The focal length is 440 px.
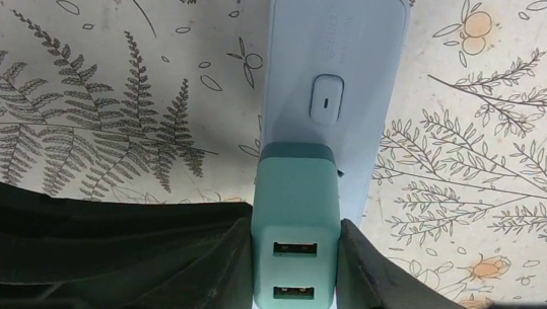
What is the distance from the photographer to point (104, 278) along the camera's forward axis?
137 mm

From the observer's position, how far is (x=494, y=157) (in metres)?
0.190

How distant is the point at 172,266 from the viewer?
14.9cm

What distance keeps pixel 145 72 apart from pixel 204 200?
6.8 centimetres

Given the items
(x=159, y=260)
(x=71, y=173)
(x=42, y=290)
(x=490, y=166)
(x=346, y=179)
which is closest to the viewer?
(x=42, y=290)

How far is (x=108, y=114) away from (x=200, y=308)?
144mm

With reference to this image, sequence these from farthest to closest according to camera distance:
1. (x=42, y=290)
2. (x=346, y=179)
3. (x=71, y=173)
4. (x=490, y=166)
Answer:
(x=71, y=173) > (x=490, y=166) > (x=346, y=179) > (x=42, y=290)

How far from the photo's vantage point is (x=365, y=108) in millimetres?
153

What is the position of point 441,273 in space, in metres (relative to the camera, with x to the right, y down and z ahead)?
(0.092, 0.065, 0.231)

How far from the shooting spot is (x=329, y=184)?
0.138 meters

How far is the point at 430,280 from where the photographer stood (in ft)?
0.772

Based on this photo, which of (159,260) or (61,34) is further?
(61,34)

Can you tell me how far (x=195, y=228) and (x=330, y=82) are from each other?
7.4 centimetres

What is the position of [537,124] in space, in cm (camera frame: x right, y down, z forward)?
(11.2, -1.3, 18.0)

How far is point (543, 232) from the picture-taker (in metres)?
0.210

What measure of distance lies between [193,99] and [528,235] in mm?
176

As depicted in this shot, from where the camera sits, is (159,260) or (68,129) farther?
(68,129)

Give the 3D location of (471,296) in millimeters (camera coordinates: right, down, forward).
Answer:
(113, 81, 239)

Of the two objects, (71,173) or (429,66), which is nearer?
(429,66)

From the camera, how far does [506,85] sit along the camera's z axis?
17.2 cm

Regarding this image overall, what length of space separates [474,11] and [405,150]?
6.3 cm

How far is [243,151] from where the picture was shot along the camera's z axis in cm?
20.1
